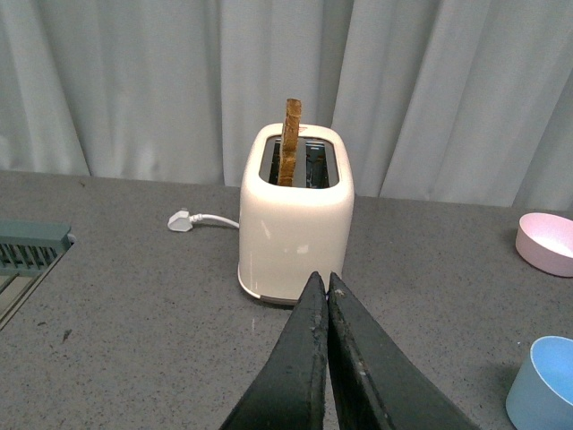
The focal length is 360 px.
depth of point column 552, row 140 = 63.4 centimetres
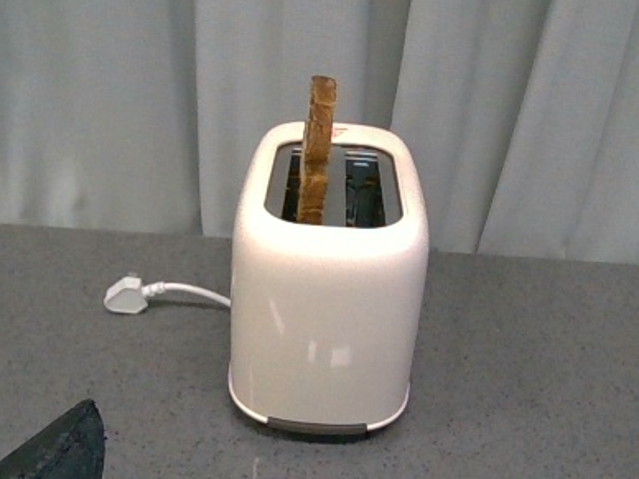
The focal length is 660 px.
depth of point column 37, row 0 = 63.6 centimetres
